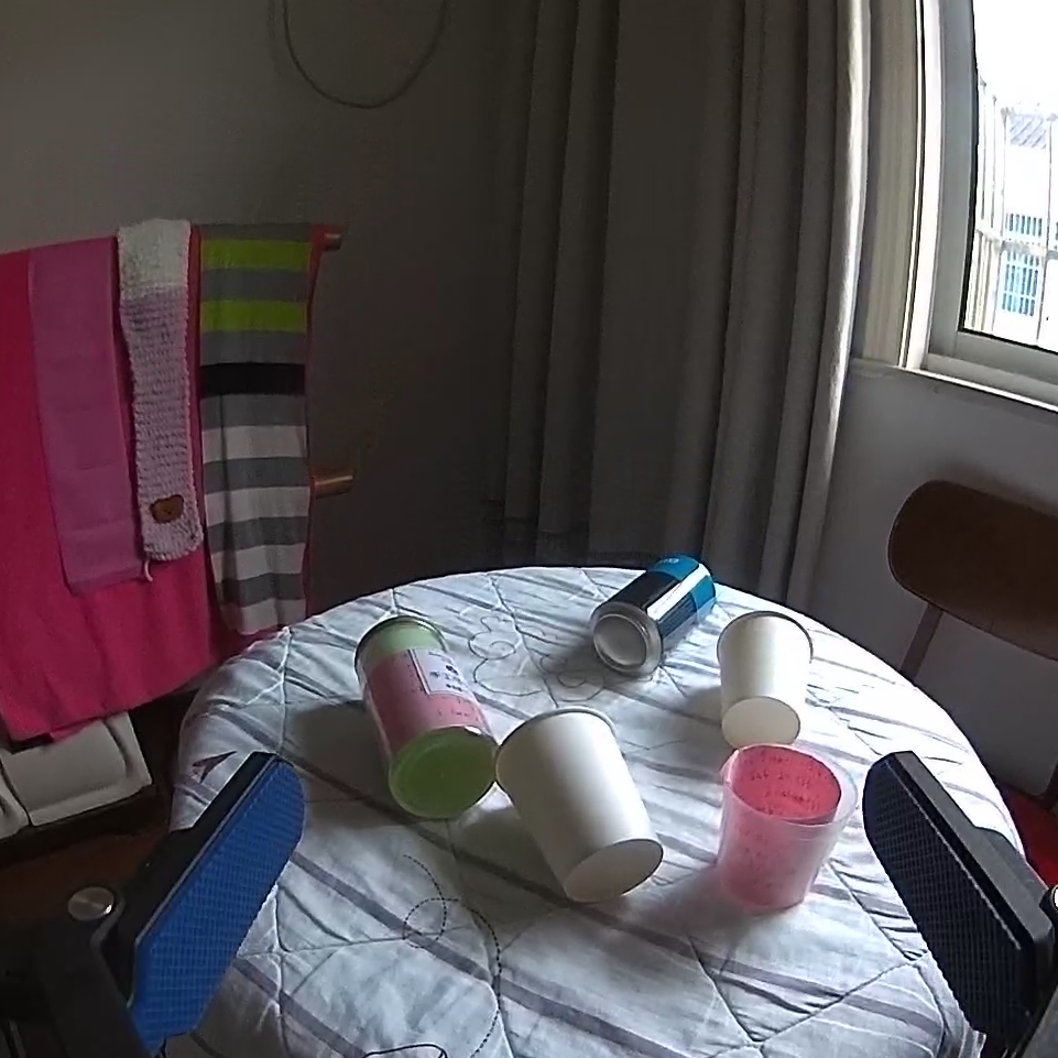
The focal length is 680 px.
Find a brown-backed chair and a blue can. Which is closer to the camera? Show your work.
Brown-backed chair: pixel (1035, 598), depth: about 76.0 cm
Blue can: pixel (652, 611), depth: about 51.1 cm
Compare the depths: 51.1 < 76.0
Answer: blue can
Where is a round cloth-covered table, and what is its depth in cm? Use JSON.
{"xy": [650, 1027], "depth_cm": 24.5}
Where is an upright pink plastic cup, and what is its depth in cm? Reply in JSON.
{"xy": [778, 840], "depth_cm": 29.1}
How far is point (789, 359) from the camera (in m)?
0.959
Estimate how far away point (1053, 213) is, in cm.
81.3
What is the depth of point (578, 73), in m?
1.079
